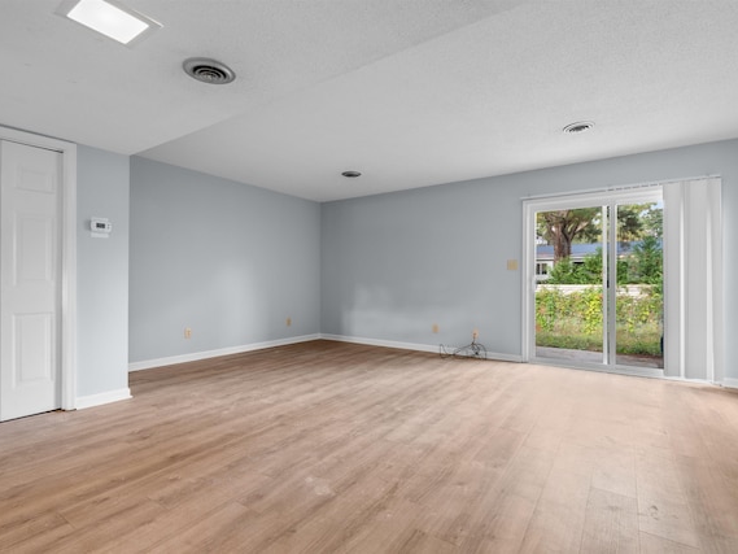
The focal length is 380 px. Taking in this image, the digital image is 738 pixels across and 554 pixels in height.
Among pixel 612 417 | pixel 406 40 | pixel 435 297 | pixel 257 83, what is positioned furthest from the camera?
pixel 435 297

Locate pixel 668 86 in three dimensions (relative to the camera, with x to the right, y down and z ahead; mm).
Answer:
(2298, -1464, 2907)

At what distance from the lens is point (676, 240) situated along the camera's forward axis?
14.2ft

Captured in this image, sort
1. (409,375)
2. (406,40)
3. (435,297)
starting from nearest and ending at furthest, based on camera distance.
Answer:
(406,40)
(409,375)
(435,297)

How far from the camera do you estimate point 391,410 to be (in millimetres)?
3318

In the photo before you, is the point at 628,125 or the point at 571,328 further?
the point at 571,328

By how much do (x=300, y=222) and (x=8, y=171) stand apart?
431cm

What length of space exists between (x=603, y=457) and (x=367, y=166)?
13.2ft

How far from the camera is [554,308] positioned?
17.2 feet

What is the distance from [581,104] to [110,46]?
340cm

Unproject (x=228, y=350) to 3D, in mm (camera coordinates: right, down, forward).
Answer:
(-2135, 1124, 5731)

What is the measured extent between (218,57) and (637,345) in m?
5.28

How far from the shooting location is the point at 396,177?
5560 mm

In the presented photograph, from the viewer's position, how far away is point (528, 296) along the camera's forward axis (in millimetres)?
5251

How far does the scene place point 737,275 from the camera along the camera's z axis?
403cm

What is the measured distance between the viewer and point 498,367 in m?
4.95

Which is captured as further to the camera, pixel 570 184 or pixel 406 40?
pixel 570 184

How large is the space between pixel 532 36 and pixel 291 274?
5.33 meters

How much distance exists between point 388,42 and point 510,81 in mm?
1325

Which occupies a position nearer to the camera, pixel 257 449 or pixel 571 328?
pixel 257 449

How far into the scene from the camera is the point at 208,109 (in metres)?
2.75

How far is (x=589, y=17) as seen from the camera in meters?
2.12

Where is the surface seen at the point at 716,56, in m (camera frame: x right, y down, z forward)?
(2.30, -1.46, 2.50)
